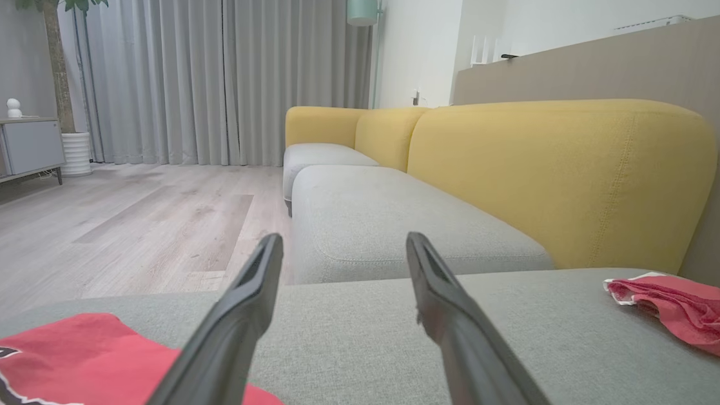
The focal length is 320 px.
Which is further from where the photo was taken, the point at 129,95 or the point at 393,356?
the point at 129,95

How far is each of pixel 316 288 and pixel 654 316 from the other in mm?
431

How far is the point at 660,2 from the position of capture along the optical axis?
3.483 ft

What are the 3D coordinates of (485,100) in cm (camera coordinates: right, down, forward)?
(61.9, -50.6, 161.9)

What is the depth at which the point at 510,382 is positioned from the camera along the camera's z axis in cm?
5.8

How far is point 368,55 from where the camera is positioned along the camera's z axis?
3.569 metres

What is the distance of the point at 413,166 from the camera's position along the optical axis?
5.442 ft

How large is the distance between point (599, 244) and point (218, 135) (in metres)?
3.472

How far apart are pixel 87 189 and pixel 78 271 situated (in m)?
1.440

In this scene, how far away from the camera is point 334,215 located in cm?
80.8

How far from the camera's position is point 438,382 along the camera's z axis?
0.264 m

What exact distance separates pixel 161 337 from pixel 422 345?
266mm

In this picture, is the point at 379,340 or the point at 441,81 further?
the point at 441,81

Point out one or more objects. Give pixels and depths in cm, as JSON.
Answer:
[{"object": "pale wood floor", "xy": [91, 229], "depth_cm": 146.4}, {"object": "yellow-backed grey sofa", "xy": [381, 222], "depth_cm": 74.1}]

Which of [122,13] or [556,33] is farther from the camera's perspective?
[122,13]

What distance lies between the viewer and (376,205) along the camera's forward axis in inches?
33.89

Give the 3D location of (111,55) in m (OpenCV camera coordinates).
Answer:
(-2.438, -1.457, 2.955)

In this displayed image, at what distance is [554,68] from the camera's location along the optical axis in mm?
1213
